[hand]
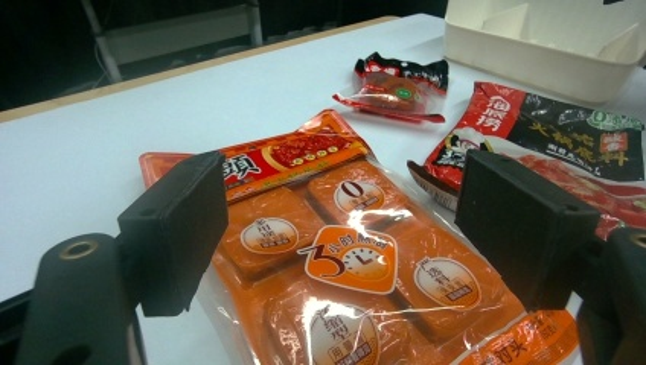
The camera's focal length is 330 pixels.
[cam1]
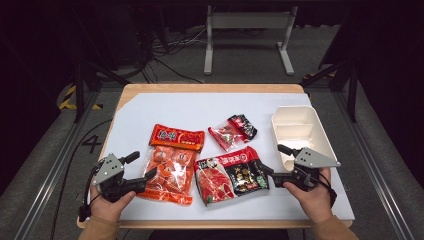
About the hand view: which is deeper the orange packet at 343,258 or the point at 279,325 orange packet at 343,258
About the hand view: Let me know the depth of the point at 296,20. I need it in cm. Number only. 251.7
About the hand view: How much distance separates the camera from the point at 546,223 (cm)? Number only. 7.3
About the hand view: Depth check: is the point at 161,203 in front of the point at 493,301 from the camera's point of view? Yes
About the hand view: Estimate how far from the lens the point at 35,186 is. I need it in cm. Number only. 26.5
